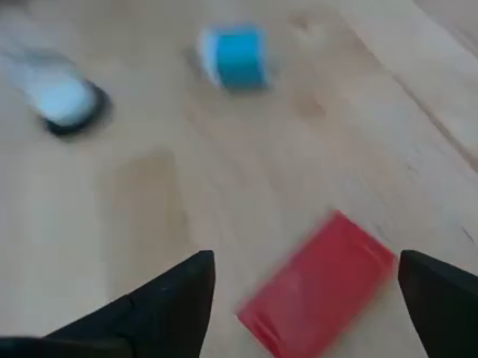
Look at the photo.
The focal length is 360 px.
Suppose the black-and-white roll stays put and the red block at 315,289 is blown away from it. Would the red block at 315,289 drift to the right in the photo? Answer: Yes.
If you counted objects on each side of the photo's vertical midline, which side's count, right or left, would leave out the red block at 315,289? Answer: Left.
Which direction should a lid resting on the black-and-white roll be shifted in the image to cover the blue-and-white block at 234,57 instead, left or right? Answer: Right.
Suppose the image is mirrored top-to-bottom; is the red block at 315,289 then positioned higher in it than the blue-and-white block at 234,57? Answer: Yes.
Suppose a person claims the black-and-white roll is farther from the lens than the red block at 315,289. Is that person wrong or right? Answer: Right.
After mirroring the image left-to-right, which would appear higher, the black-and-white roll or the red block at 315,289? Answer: The black-and-white roll.
